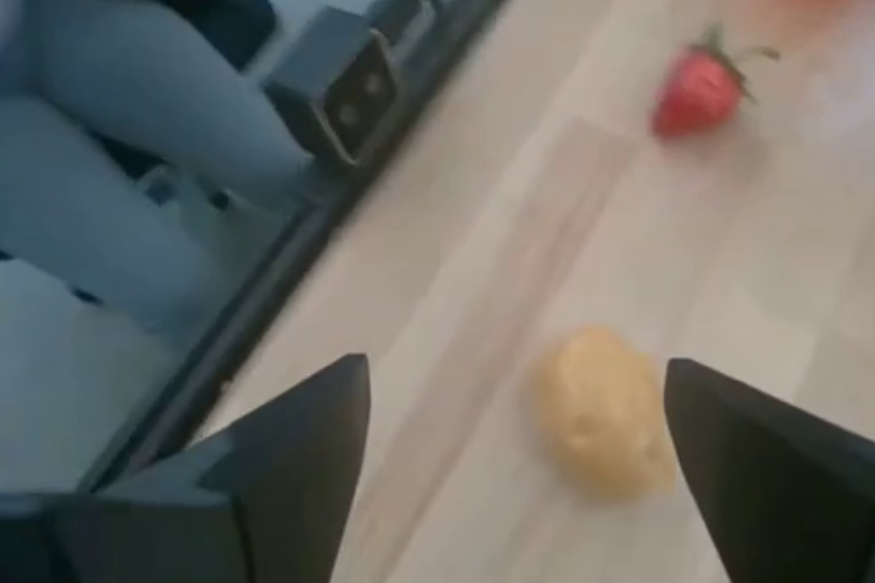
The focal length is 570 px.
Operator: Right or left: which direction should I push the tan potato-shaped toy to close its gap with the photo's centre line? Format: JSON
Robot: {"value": "left"}
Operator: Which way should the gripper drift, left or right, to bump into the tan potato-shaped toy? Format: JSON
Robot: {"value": "right"}
